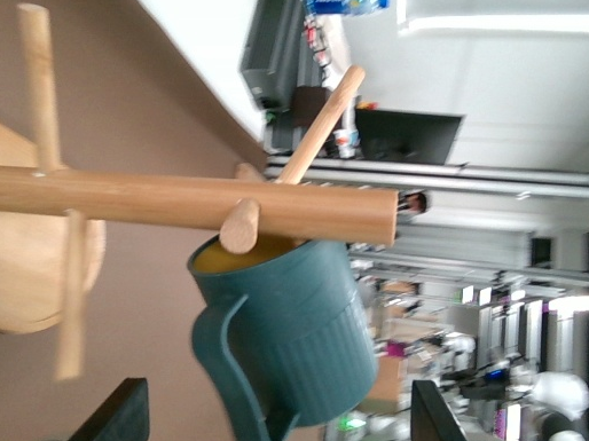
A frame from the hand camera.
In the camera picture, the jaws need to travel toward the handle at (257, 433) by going down.
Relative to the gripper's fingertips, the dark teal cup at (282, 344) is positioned 0.3 cm to the left, 0.1 cm up and 4.4 cm forward.
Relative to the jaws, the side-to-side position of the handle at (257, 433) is 1.3 cm to the left.
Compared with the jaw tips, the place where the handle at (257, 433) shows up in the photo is lower.
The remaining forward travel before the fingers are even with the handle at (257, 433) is 2.5 cm.
